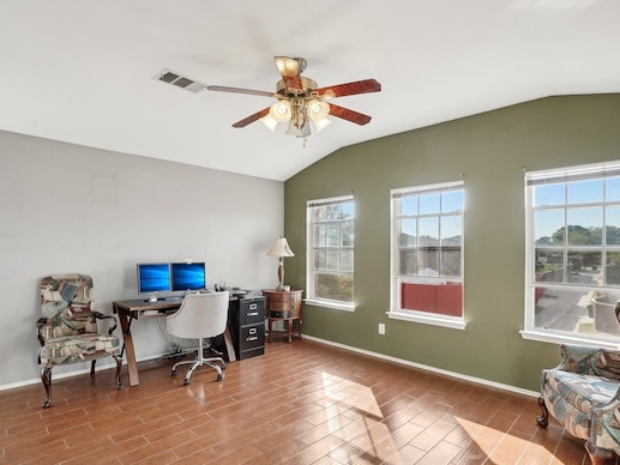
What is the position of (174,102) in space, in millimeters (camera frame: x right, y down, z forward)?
(-1275, -1218, 3369)

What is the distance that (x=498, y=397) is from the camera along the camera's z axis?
10.6 ft

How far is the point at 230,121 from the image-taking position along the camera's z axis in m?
3.85

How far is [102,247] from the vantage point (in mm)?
3918

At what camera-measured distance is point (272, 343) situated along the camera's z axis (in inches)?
199

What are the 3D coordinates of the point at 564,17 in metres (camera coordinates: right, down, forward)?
(1.50, -1.27, 2.18)

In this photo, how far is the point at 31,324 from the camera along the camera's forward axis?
3457 mm

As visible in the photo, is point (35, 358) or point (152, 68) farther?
point (35, 358)

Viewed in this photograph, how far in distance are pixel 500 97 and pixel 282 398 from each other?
3385 millimetres

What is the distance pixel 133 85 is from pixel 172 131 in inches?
33.0

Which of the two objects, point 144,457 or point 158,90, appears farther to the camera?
point 158,90

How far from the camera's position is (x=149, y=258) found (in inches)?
168

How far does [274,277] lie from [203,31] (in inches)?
152

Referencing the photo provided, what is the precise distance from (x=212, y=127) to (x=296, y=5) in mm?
2029

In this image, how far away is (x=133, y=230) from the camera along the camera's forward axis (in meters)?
4.15

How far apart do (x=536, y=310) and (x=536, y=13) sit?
2432 mm

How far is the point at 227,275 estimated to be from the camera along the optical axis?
16.5 feet

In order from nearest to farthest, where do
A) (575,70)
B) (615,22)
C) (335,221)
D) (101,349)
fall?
(615,22)
(575,70)
(101,349)
(335,221)

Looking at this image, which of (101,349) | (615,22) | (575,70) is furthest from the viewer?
(101,349)

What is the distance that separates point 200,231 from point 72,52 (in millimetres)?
2573

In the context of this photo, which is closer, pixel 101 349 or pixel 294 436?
pixel 294 436

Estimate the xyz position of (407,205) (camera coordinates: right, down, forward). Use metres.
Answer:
(1.16, -0.32, 4.31)

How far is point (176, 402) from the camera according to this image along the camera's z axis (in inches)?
122
